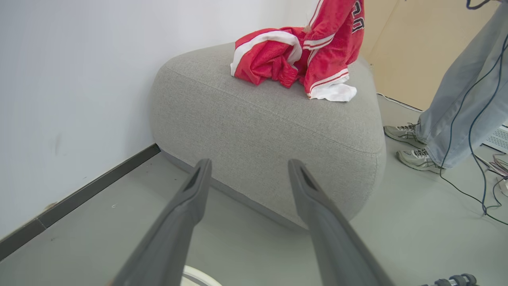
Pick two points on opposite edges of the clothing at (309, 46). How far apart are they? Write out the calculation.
Real size ≈ 22.9 cm
Endpoints: (239, 39), (359, 52)
Size in the image = √((359 - 239)² + (52 - 39)²) = 121 px
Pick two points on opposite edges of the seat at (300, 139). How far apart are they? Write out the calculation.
Real size ≈ 52.5 cm
Endpoints: (150, 122), (385, 149)
Size in the image = √((385 - 150)² + (149 - 122)²) = 237 px
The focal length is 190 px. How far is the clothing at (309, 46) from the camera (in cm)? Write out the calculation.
Distance from the camera = focal length × real size / size in the image = 190 × 22.9 / 121 = 36.0 cm
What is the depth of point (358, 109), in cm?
40.5
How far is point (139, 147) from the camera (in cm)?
57.0
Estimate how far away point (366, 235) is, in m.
0.57
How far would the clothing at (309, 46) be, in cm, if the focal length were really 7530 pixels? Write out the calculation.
Distance from the camera = focal length × real size / size in the image = 7530 × 22.9 / 121 = 1425.1 cm
